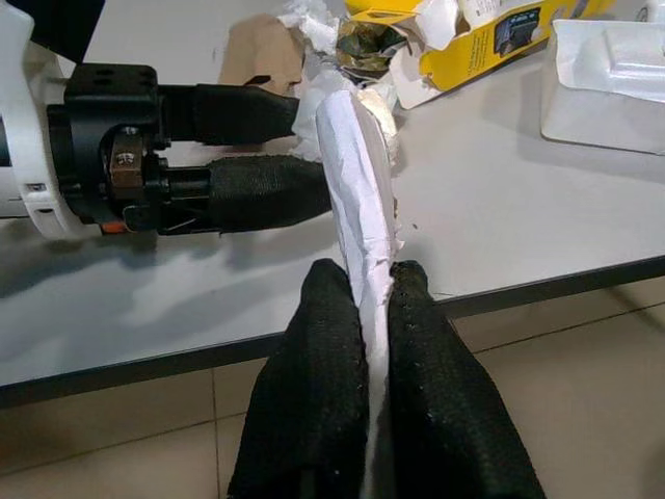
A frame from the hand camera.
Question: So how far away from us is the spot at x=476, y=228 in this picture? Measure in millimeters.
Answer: approximately 192 mm

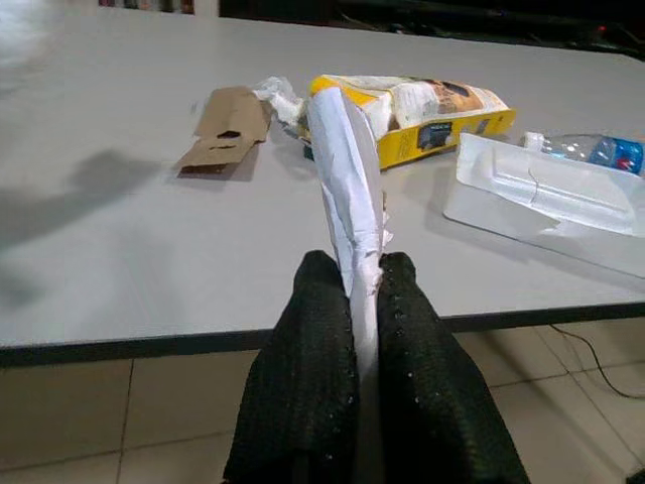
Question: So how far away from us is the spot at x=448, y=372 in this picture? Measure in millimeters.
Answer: approximately 60 mm

